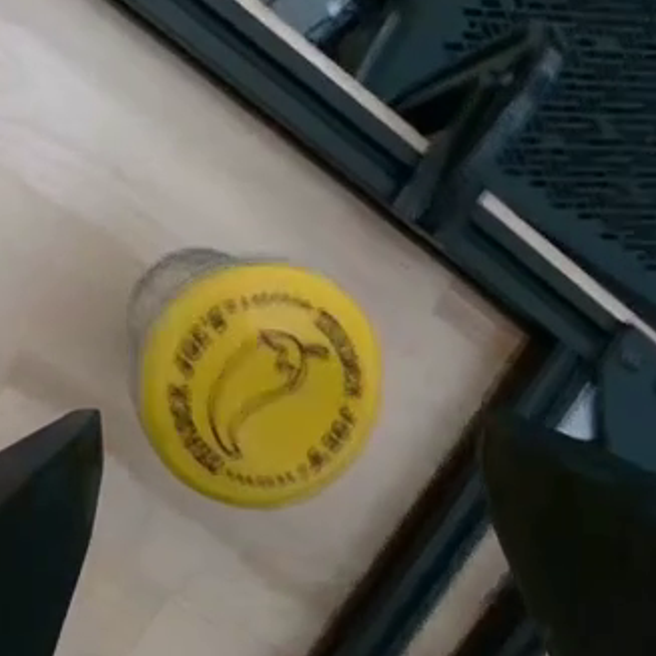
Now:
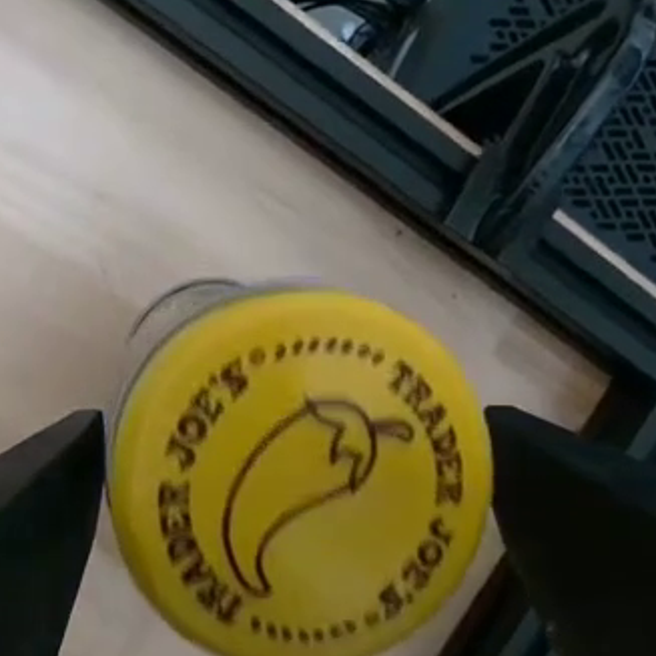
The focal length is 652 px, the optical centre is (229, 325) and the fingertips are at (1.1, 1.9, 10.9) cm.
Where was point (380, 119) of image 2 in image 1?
[345, 120]
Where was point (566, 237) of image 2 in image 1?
[492, 221]
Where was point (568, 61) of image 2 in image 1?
[497, 79]
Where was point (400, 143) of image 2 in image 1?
[360, 140]
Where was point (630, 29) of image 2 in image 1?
[542, 58]
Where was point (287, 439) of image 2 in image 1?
[248, 357]
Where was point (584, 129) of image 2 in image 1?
[507, 134]
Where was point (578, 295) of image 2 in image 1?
[501, 267]
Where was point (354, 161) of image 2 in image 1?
[323, 153]
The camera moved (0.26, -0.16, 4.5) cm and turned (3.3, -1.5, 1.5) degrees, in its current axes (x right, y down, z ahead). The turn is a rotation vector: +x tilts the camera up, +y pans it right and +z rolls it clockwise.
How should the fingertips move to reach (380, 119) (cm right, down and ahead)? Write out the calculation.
In image 1: (345, 120)
Lens distortion: small
With the camera's turn undone = (345, 120) rotated by (-3.3, 1.5, -1.5) degrees = (356, 157)
Disparity in y = 157 - 119 = 38 px
Pixels from centre = 157 - 325 = -168 px
Depth = (focal length × move down - pixels from centre × move ahead) / disparity = (652 × (-0.16) - (-168) × 4.5) / 38 = (-104.32 - (-756)) / 38 = 651.68 / 38 = 17.1 cm
Right of the camera = (x - centre x) × depth / focal length = (380 - 229) × 17.1 / 652 = 4.0 cm
Down from the camera = (y - centre y) × depth / focal length = (119 - 325) × 17.1 / 652 = -5.4 cm
Offset = (right, down, depth) - fingertips = (4.0, -5.4, 17.1) - (1.1, 1.9, 10.9) = (2.9, -7.3, 6.2) cm
Would closing now pinch that exact spot? no
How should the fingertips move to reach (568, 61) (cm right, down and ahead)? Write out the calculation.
In image 1: (497, 79)
Lens distortion: small
With the camera's turn undone = (497, 79) rotated by (-3.3, 1.5, -1.5) degrees = (506, 112)
Disparity in x = 506 - 568 = -62 px
Pixels from centre = 506 - 229 = 277 px
Depth = (focal length × move right - pixels from centre × move ahead) / disparity = (652 × 0.26 - 277 × 4.5) / (-62) = (169.52 - 1246.5) / (-62) = -1076.98 / (-62) = 17.4 cm
Right of the camera ≈ 9.2 cm
Down from the camera ≈ -7.1 cm
Offset = (right, down, depth) - fingertips = (9.2, -7.1, 17.4) - (1.1, 1.9, 10.9) = (8.1, -9.0, 6.5) cm
Would closing now pinch that exact spot? no
